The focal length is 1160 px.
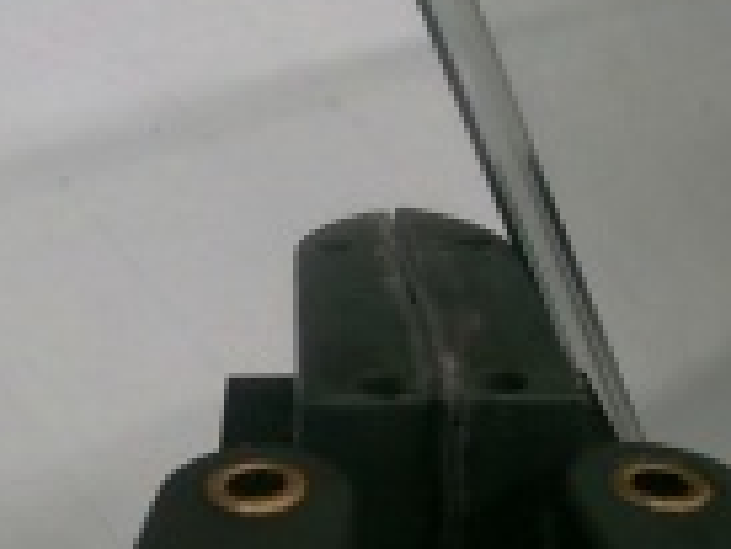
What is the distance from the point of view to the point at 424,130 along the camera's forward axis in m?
0.235

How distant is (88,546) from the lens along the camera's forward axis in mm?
147

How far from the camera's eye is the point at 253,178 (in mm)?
209

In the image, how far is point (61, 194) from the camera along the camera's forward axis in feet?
0.627

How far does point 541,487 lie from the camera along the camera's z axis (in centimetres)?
8.6

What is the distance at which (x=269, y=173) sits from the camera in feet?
0.692

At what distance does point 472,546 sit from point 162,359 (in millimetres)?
96

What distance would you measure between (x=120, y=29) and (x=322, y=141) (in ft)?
0.148

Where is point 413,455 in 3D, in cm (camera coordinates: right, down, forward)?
(0.4, 1.4, 8.6)

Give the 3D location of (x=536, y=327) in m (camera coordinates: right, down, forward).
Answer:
(0.014, 0.005, 0.098)

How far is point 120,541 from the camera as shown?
149 millimetres

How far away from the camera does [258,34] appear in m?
0.239

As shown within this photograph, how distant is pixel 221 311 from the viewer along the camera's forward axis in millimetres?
184

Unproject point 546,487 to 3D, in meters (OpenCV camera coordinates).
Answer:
(0.013, 0.016, 0.086)
